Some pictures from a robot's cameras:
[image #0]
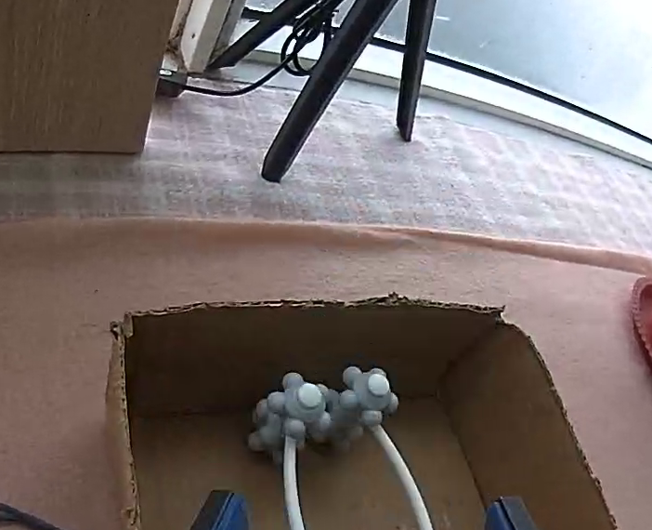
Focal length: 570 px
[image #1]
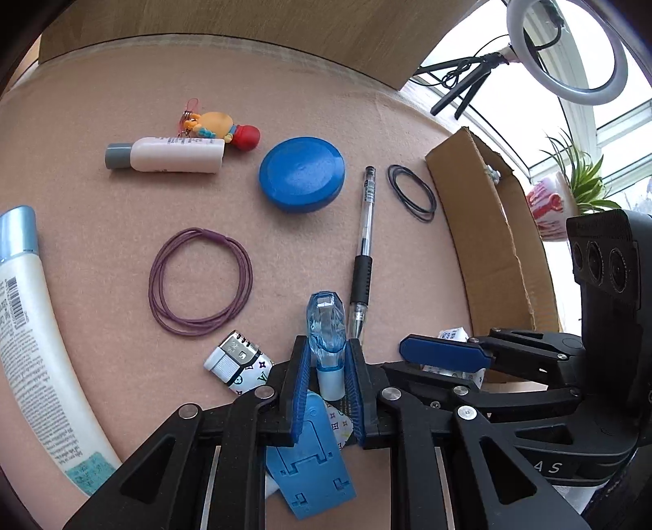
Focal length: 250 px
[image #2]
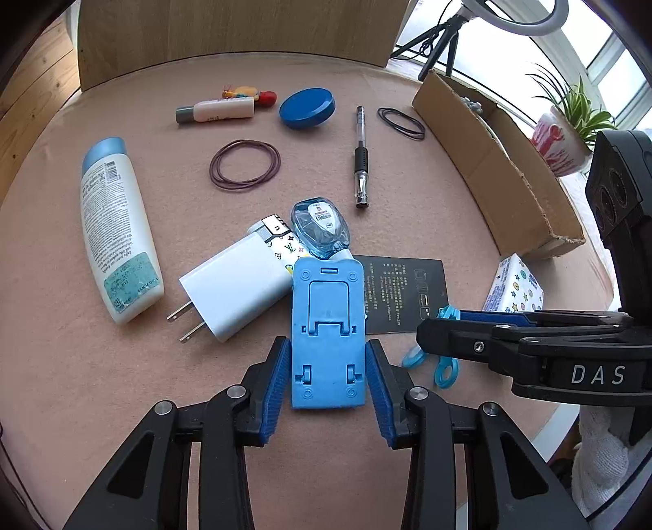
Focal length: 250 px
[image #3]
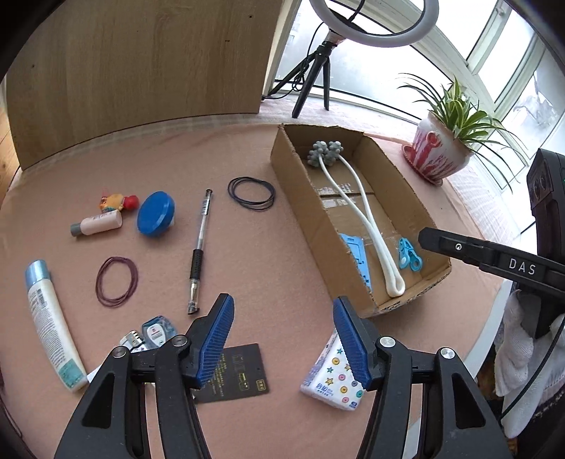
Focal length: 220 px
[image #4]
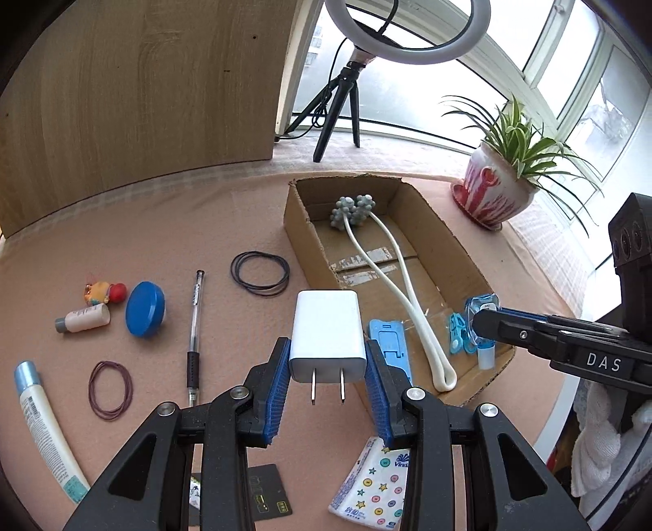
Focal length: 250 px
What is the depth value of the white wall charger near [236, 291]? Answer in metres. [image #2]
0.110 m
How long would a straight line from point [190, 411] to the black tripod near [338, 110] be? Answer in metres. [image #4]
0.444 m
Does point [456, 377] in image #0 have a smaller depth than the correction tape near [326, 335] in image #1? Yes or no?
no
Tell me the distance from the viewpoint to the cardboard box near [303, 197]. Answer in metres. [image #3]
0.238 m
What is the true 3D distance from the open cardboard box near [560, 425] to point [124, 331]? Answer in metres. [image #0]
0.172 m
